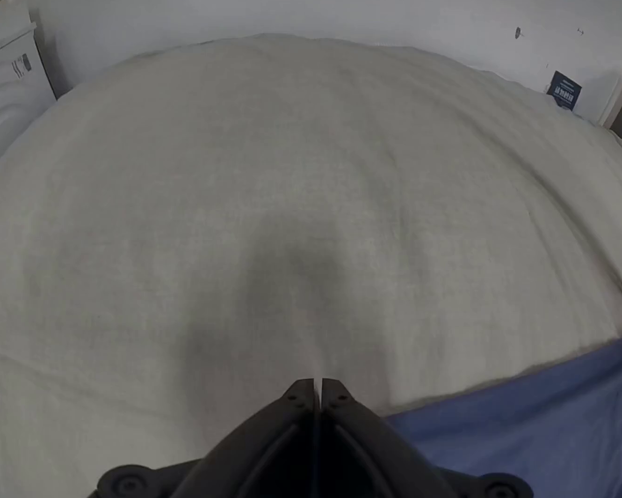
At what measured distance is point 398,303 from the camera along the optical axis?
139mm

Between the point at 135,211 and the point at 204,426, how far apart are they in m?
0.162

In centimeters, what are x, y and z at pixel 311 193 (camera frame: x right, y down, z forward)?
(0.0, -4.0, 18.7)

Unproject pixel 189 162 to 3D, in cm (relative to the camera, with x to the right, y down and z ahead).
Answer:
(-10.6, -7.7, 21.1)

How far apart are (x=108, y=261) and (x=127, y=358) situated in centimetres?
7.5

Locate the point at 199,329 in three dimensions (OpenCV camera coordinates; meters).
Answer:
(-0.059, 0.042, 0.129)

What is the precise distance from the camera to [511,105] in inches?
14.72

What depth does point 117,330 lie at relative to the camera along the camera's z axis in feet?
0.411

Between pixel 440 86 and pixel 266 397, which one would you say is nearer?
pixel 266 397

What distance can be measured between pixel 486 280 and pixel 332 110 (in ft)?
0.741

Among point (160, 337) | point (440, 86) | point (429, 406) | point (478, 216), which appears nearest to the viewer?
point (429, 406)

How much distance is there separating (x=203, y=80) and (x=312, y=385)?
434 mm

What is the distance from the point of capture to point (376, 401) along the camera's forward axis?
11.0 cm

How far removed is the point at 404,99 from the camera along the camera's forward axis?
0.300 m

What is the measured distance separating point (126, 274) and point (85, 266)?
46 millimetres

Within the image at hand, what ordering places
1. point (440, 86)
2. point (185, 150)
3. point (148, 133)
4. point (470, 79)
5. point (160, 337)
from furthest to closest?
1. point (470, 79)
2. point (440, 86)
3. point (148, 133)
4. point (185, 150)
5. point (160, 337)

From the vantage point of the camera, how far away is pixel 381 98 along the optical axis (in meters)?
0.297

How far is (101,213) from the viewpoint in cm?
17.8

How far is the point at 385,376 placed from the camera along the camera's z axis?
11.7 cm

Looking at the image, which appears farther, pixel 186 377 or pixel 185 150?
pixel 185 150

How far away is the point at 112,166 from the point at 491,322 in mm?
348

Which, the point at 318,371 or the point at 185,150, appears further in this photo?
the point at 185,150

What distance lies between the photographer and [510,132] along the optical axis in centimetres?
28.5
